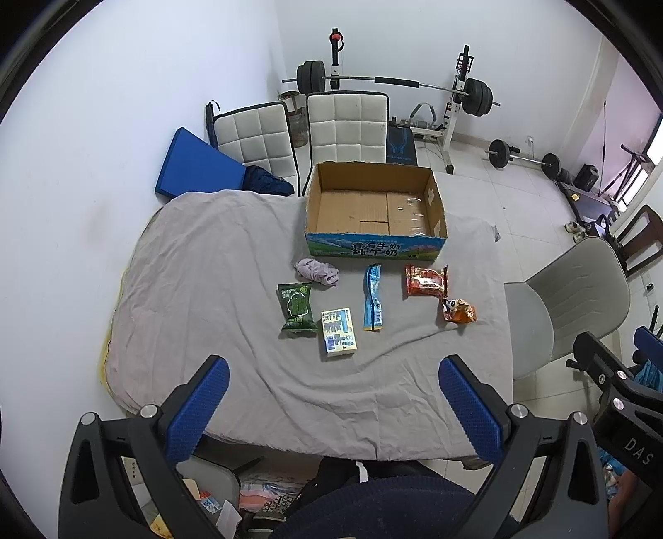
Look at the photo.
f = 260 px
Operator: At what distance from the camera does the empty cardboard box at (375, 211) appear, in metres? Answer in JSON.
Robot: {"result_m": 0.699}
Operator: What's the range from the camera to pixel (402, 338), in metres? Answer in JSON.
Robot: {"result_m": 0.536}
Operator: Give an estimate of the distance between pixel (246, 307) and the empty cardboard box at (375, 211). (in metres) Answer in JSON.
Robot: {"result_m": 0.431}
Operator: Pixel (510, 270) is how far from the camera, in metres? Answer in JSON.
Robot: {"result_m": 1.377}
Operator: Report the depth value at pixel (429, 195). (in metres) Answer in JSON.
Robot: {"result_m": 0.665}
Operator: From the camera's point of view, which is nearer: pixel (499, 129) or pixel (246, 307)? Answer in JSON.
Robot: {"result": "pixel (246, 307)"}
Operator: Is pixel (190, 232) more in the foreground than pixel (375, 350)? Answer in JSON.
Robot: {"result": false}
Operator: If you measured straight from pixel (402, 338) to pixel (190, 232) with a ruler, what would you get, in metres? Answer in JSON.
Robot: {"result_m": 0.669}
